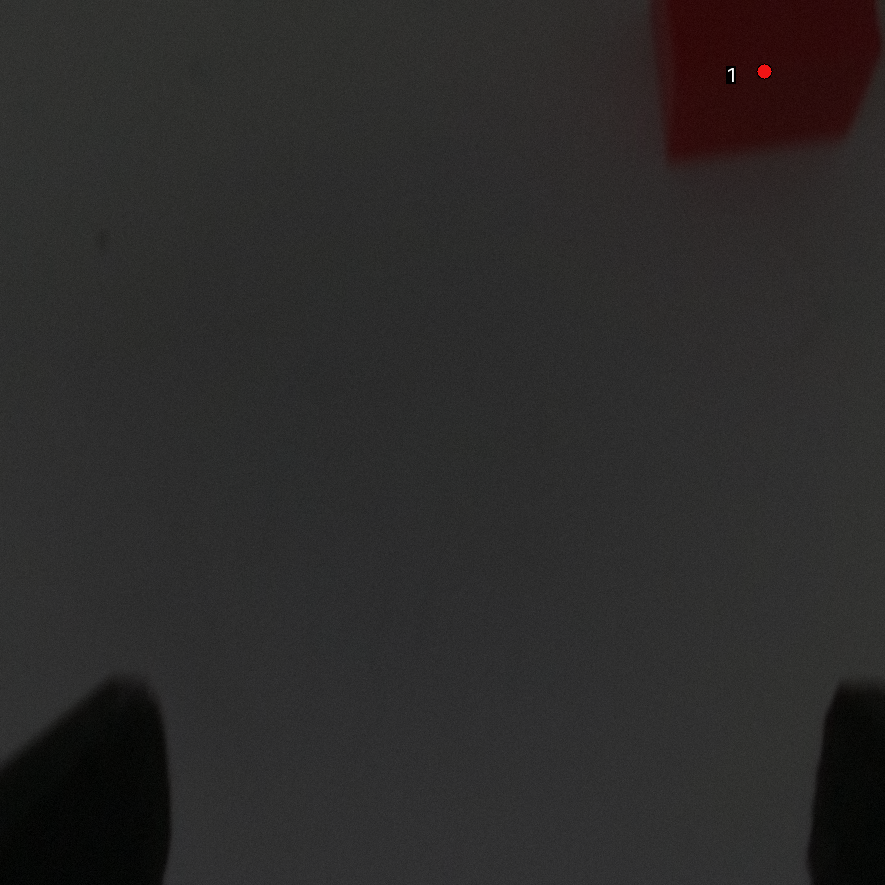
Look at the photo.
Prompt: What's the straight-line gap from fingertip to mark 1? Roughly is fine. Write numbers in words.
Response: two hundred twenty millimetres

